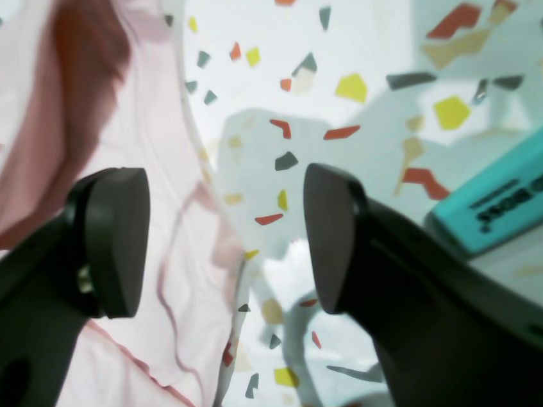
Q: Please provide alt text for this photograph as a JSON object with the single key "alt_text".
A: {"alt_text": "Close-up view between two dark gripper fingers of a white surface speckled with coloured chips, with pale pink fabric on the left and a teal object with dark markings on the right."}
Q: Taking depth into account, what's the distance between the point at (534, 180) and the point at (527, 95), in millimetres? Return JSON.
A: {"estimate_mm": 30}
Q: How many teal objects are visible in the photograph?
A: There is one teal object visible.
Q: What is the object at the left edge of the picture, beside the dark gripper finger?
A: Crumpled pale pink fabric
